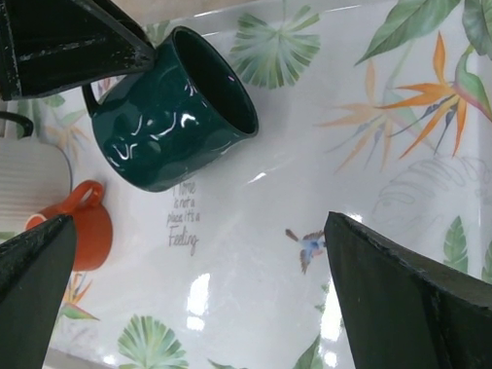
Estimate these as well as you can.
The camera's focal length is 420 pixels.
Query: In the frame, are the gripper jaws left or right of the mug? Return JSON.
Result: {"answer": "right"}
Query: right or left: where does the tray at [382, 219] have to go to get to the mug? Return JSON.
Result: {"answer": "left"}
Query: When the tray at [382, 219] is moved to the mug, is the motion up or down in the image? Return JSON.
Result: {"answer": "up"}
